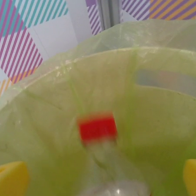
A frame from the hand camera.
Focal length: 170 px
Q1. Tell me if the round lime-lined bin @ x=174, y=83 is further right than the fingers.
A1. Yes

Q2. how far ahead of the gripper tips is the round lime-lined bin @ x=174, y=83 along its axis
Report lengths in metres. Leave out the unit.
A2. 0.112

